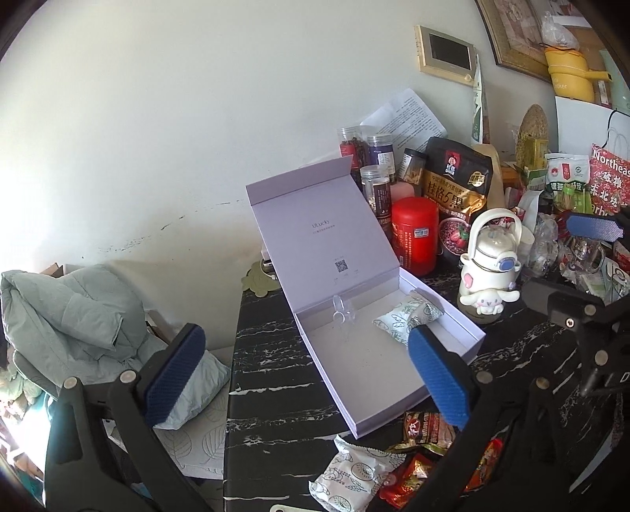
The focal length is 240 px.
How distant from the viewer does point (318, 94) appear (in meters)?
0.50

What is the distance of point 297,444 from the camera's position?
25.1cm

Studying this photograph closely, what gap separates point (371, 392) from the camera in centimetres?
29.8

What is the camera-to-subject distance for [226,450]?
0.824 ft

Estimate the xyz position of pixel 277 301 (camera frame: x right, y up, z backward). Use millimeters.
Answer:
(-67, -110, -529)

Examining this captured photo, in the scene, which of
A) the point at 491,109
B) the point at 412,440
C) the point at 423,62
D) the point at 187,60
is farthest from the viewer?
the point at 491,109

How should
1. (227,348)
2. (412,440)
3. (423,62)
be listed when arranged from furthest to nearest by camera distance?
1. (227,348)
2. (423,62)
3. (412,440)

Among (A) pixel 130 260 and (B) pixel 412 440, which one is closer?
(B) pixel 412 440

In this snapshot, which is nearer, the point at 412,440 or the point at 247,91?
the point at 412,440

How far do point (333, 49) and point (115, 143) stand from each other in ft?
2.09

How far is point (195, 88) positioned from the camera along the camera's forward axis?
1.481ft

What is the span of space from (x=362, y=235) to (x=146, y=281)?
27.69 inches

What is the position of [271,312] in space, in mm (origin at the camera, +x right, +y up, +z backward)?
(-78, -129, -503)

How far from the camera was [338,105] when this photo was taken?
1.686 ft

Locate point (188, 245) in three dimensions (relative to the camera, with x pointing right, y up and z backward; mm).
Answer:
(-350, 21, -650)

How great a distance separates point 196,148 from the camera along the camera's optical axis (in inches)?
20.85

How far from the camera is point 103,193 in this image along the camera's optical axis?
1.740 feet

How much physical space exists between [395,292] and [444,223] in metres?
0.19

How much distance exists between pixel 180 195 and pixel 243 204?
181 mm

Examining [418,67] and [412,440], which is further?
[418,67]

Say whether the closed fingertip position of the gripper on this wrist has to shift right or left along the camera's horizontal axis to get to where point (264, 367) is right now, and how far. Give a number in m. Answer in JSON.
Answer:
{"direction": "left", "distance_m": 0.075}

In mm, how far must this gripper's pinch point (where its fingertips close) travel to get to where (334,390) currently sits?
198

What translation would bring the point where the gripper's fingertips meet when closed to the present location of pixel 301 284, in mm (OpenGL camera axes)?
(-10, -21, -289)

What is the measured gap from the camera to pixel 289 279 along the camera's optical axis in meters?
0.42

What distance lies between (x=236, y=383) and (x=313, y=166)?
1.385 feet

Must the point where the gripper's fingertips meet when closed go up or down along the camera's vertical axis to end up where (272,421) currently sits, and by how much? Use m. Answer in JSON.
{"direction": "down", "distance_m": 0.213}

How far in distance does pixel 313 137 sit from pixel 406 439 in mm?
617
